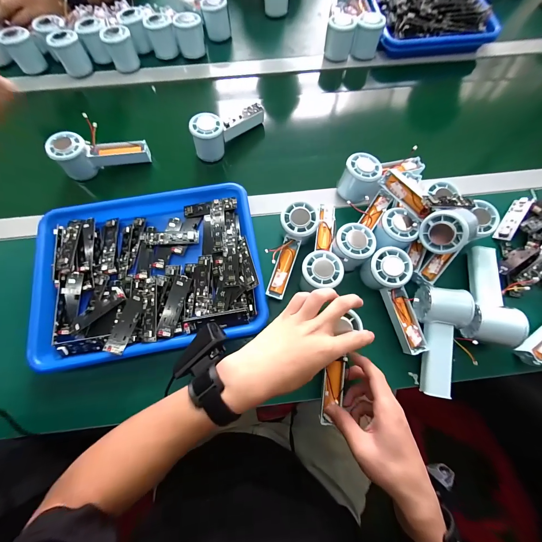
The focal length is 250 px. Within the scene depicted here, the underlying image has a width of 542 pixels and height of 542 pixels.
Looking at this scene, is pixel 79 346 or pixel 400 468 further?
pixel 79 346

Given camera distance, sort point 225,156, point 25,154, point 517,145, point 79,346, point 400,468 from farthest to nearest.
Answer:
1. point 517,145
2. point 25,154
3. point 225,156
4. point 79,346
5. point 400,468

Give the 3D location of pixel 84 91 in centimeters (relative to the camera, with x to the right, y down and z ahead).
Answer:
(-42.2, -40.6, 57.6)

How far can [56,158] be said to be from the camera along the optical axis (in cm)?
41.7

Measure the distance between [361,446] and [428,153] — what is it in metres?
1.31

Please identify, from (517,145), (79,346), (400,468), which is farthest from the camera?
(517,145)

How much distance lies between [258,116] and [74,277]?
0.43 metres

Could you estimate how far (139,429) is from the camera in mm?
262

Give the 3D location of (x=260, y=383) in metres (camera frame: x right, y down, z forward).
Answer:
(-0.011, 0.111, 0.251)

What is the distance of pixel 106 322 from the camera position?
1.218 ft

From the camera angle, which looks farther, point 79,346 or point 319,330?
point 79,346

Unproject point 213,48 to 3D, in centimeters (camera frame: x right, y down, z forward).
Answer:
(-13.4, -52.3, 59.7)

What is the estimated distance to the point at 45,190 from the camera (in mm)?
659

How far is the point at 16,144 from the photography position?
0.58 metres

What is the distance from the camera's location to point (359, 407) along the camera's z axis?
0.34 metres

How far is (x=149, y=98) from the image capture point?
0.64 meters

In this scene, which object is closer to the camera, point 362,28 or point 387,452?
point 387,452

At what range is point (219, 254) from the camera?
1.330ft

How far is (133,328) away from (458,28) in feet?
2.86

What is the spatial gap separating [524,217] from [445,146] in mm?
865

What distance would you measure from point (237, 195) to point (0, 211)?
57.5 centimetres

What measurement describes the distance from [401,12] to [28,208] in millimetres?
968

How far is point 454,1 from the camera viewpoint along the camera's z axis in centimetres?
55.2
